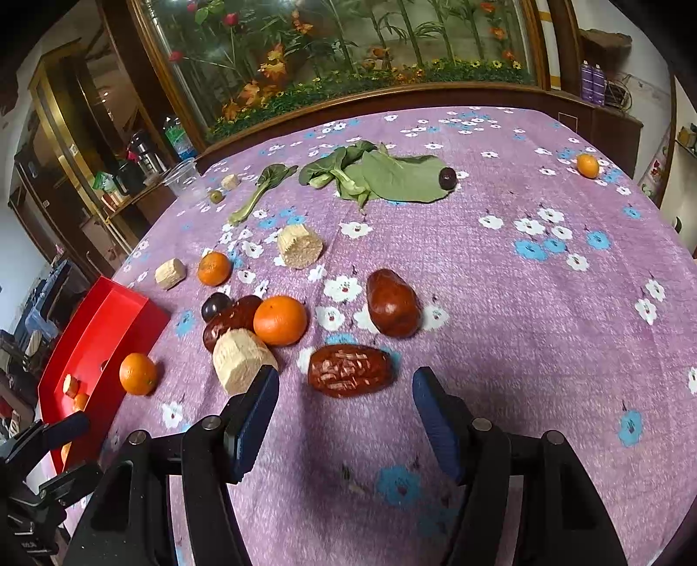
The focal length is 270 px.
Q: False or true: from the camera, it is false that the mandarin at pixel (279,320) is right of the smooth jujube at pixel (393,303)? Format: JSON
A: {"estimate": "true"}
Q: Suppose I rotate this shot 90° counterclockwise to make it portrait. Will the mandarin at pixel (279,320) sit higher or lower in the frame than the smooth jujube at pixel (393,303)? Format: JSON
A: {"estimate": "lower"}
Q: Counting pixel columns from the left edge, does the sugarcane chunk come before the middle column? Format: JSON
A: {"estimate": "yes"}
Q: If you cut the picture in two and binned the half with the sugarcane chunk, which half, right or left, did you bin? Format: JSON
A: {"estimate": "left"}
